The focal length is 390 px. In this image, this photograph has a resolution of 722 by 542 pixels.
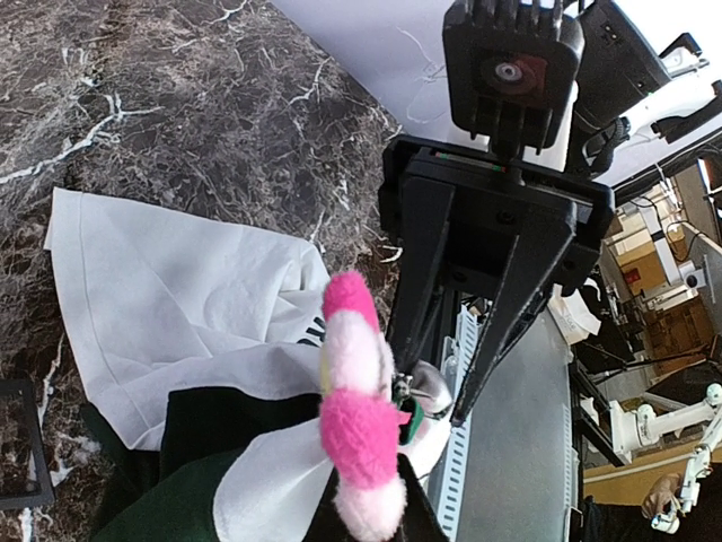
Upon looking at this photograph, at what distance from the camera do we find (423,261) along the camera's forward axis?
13.6 cm

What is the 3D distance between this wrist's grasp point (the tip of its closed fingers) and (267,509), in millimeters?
62

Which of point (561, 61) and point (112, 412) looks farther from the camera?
point (112, 412)

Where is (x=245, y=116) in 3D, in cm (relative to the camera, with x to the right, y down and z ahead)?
(-11.7, -15.9, 37.6)

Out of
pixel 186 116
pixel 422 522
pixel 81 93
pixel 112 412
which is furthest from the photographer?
pixel 186 116

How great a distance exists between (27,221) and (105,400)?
0.131 metres

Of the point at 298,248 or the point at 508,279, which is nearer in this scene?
the point at 508,279

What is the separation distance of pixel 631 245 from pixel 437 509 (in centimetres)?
486.7

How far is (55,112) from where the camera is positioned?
8.87 inches

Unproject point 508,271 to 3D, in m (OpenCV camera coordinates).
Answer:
(0.052, 0.001, 0.127)

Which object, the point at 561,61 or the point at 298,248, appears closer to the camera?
the point at 561,61

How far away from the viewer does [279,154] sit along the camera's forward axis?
39.2cm

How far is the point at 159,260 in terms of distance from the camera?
0.802 feet

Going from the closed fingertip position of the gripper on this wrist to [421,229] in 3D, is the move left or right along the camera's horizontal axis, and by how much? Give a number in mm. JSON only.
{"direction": "right", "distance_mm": 21}

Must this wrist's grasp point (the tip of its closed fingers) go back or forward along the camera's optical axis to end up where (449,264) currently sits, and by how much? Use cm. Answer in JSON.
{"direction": "forward", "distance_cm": 8.5}

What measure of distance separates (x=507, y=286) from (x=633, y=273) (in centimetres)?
505.1

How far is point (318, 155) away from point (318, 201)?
0.230ft

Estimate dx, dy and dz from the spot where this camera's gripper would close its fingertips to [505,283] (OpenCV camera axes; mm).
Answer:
(48, -49, 33)

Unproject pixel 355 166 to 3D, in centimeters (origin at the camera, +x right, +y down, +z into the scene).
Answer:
(-0.1, -12.9, 48.2)

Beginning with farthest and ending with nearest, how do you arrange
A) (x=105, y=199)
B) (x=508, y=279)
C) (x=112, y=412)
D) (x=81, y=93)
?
1. (x=81, y=93)
2. (x=105, y=199)
3. (x=112, y=412)
4. (x=508, y=279)

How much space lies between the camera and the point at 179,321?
0.229 metres

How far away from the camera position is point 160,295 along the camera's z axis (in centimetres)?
22.8

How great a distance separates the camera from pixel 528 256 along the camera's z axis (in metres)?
0.126

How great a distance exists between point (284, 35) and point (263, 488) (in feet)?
1.877

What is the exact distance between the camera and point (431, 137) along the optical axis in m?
0.704

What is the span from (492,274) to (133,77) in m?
0.347

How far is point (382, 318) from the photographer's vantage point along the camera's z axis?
39.9cm
